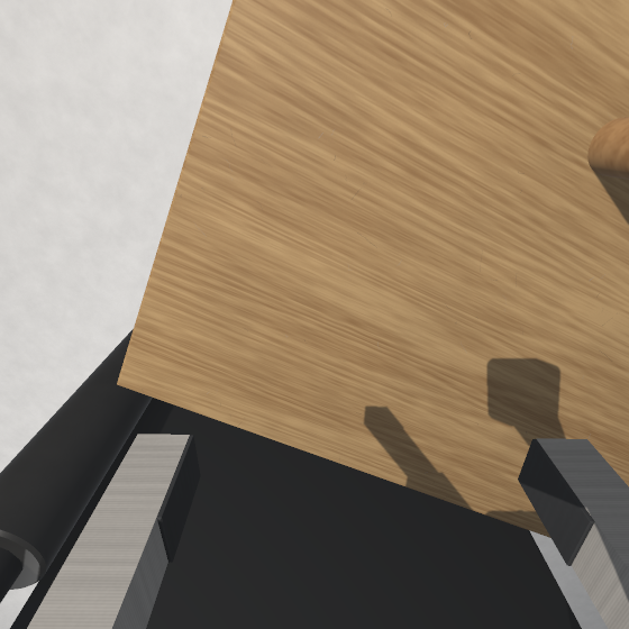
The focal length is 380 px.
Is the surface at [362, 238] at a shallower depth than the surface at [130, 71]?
Yes
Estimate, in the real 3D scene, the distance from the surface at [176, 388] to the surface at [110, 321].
Roughly 42.0 in
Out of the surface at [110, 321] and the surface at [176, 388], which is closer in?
The surface at [176, 388]
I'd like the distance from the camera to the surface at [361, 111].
Roughly 7.7 in
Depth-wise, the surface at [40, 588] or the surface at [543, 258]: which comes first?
The surface at [543, 258]
